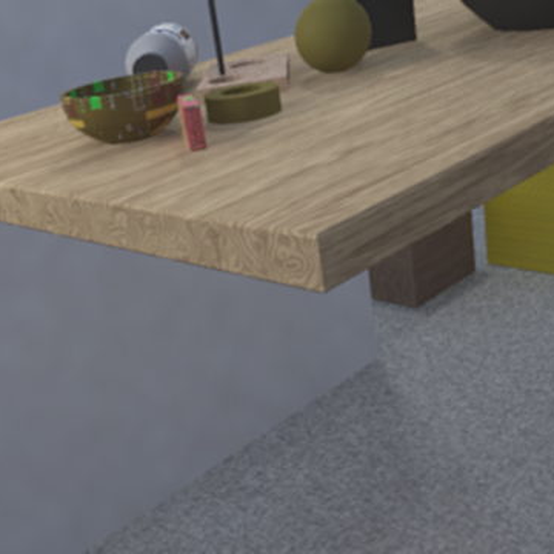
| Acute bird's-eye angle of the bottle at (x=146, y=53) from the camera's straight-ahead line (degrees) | 6 |
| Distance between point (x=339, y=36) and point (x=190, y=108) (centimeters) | 22.4 |
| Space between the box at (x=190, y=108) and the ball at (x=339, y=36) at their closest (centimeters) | 17.3 |
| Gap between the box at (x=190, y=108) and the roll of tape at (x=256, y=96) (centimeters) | 2.8 |
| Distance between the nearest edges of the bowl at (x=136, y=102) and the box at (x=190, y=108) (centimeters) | 0.6 |
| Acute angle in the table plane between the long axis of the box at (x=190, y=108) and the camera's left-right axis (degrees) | 79 |
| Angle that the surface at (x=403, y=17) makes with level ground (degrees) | 90 |
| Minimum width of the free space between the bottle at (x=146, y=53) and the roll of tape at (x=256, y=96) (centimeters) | 10.4 |
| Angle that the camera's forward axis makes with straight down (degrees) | 69 |
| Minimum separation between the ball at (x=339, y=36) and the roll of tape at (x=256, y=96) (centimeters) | 8.9 |
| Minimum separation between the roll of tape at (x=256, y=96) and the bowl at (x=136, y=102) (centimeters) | 1.6 |
